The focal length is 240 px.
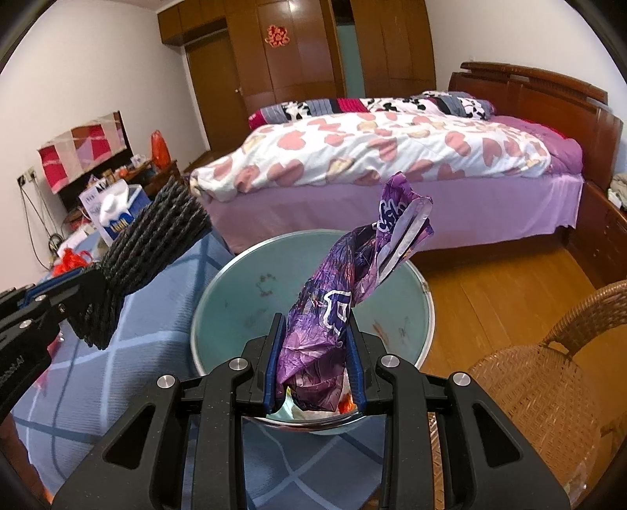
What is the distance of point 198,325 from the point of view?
8.10 inches

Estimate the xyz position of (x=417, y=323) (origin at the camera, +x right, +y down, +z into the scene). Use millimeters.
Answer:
(95, 59, 195)

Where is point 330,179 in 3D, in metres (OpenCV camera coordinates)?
(0.062, -0.237, 0.706)

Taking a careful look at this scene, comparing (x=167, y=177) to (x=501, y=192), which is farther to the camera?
(x=167, y=177)

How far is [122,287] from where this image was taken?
0.115 metres

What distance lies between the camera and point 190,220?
13.2 centimetres

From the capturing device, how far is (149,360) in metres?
0.163

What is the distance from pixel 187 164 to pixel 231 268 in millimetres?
3492

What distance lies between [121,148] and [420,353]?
2.379 metres

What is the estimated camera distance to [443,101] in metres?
1.251

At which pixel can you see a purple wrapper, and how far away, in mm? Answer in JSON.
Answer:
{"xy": [352, 290], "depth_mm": 115}

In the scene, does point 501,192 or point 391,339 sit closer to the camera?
point 391,339

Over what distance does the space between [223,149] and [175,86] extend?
4.656ft

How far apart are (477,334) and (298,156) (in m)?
0.887

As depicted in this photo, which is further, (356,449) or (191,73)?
(191,73)

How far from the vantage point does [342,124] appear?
0.874 meters

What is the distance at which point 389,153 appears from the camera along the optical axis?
0.662m

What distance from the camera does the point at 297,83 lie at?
2543mm
